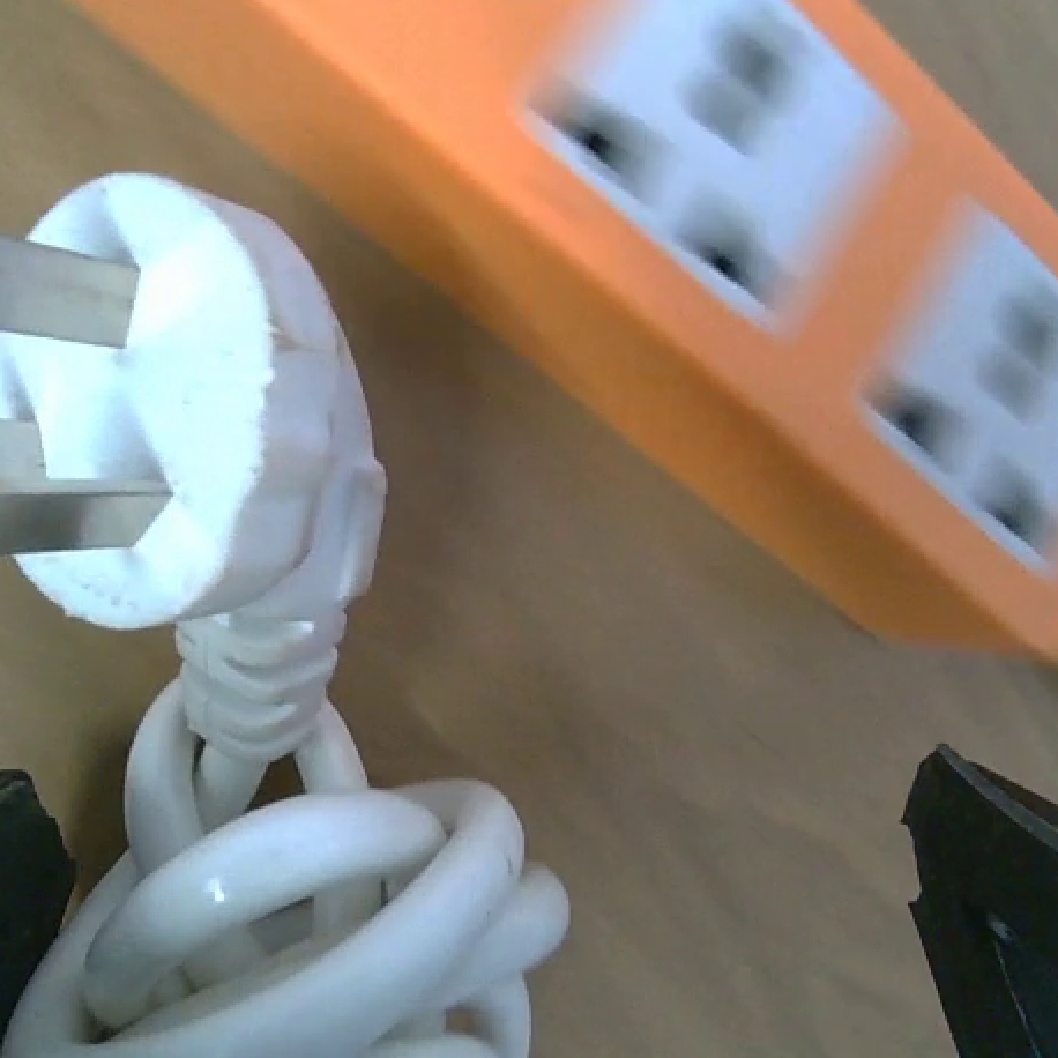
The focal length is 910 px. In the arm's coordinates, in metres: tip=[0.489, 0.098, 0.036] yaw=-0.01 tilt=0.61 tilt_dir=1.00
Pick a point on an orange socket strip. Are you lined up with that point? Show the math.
Orange socket strip: pixel (733, 250)
Spot straight below the gripper: (486, 817)
Gap right in the picture ≈ 0.025 m
Gap up in the picture ≈ 0.060 m
Picture right, in the arm's axes = (cos(yaw), sin(yaw)) = (cos(-0.01), sin(-0.01)) = (1.000, -0.010)
Picture up, in the arm's axes = (-sin(yaw), cos(yaw)) = (0.010, 1.000)
Move = gap right × picture right + gap up × picture up = 0.025 × (1.000, -0.010) + 0.060 × (0.010, 1.000) = (0.026, 0.060) m
Goal = tip + move = (0.489, 0.098) + (0.026, 0.060) = (0.515, 0.158) m
Length of the move = √(0.026² + 0.060²) = 0.065 m
Lined up (within 0.02 m)? 0.065 ≥ 0.02, so no
